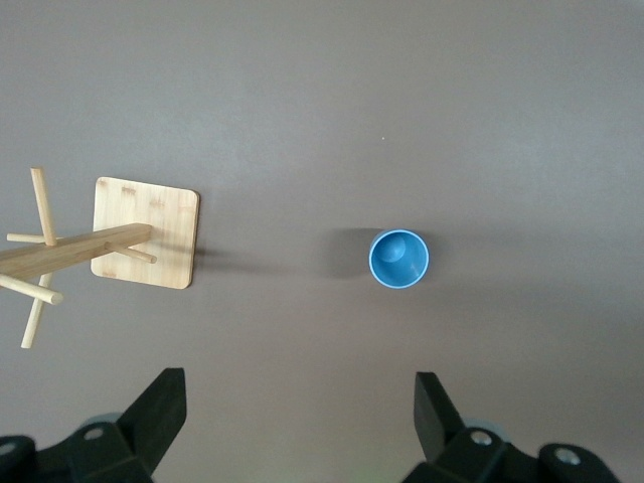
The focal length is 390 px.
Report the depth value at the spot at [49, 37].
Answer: 58.4 centimetres.
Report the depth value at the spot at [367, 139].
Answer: 59.7 centimetres.
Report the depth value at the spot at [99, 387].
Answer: 67.2 centimetres.
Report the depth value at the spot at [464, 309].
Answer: 63.5 centimetres.
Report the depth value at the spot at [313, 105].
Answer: 59.1 centimetres.
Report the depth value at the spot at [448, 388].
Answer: 65.6 centimetres.
